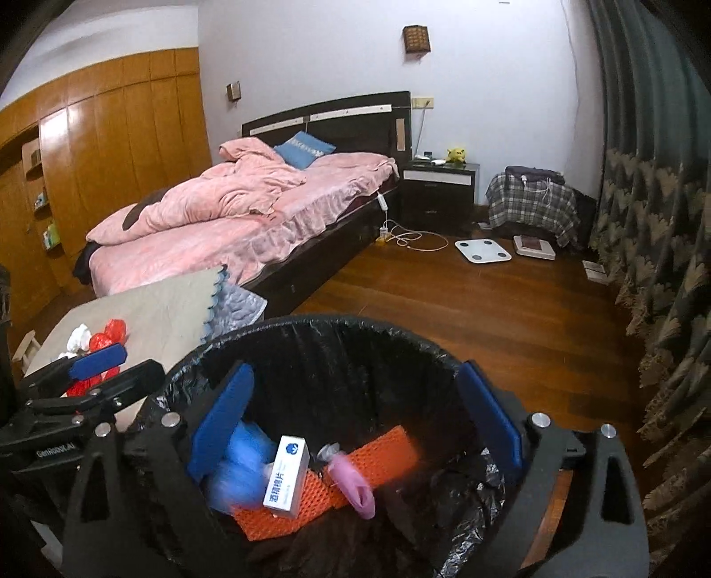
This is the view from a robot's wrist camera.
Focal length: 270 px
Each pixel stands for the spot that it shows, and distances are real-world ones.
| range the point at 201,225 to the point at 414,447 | 1.14 meters |
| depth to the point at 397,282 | 1.34 meters |
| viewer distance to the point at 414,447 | 0.26 meters |
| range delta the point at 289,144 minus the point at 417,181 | 0.38 meters |
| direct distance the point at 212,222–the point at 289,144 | 1.41 meters |
